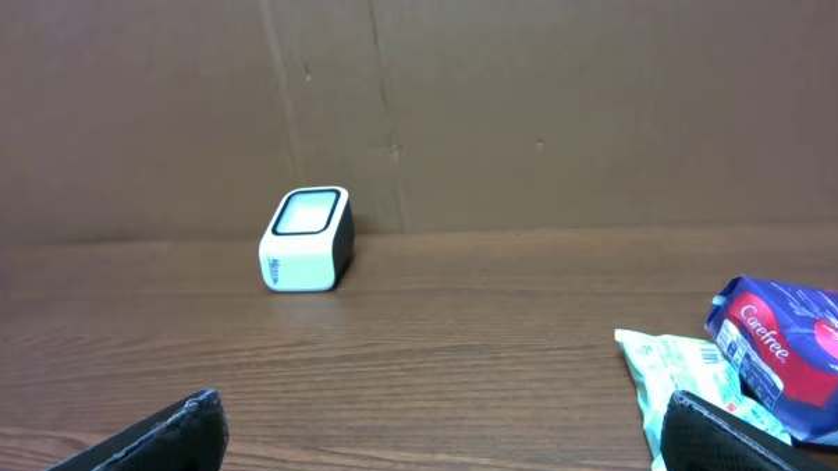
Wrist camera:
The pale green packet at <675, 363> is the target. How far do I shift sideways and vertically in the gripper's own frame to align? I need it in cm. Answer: Move the gripper 16.8 centimetres to the right and 13.8 centimetres down.
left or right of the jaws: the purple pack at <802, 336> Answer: Right, judging by the image.
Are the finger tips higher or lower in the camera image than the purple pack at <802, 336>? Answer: In the camera image, the finger tips appear lower than the purple pack at <802, 336>.
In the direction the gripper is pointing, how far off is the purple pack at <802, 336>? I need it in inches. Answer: About 5.8 inches.
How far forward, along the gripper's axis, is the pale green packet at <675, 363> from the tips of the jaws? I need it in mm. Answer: I'd say 190 millimetres.
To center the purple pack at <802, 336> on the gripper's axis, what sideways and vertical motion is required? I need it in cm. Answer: In the gripper's frame, pointing the fingers straight at the purple pack at <802, 336> calls for a shift of 21.1 centimetres to the right and 8.5 centimetres down.
